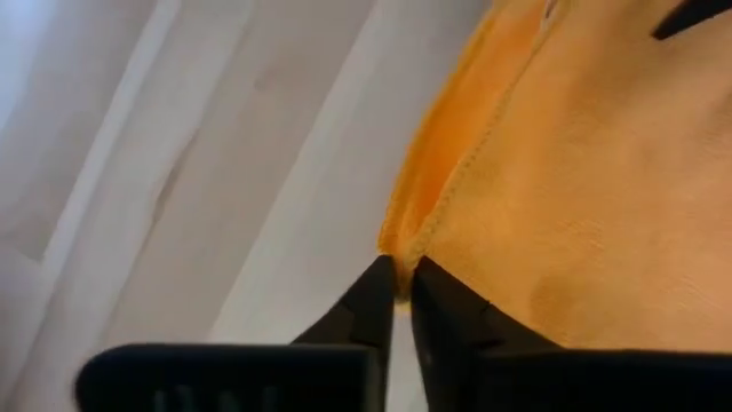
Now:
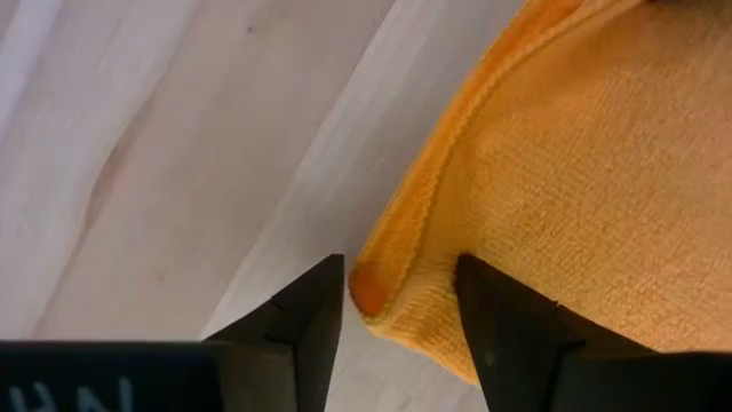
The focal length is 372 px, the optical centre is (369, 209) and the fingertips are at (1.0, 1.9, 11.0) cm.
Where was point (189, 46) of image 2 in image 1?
[217, 101]
